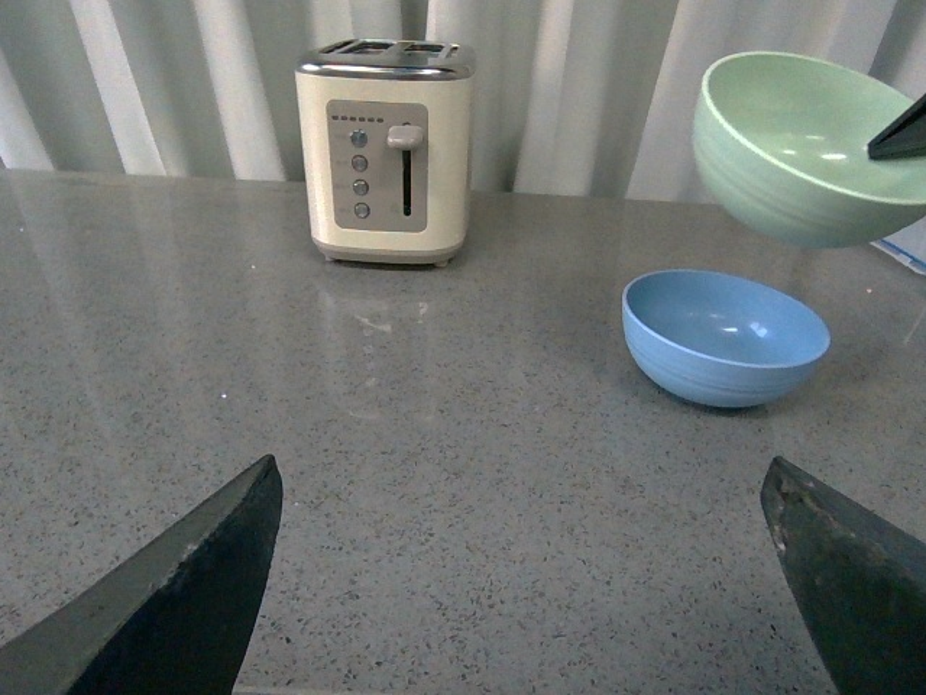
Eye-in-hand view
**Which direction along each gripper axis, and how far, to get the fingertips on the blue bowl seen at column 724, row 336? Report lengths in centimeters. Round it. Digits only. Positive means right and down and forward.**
19, 14, 31

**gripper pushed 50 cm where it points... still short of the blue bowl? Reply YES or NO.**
NO

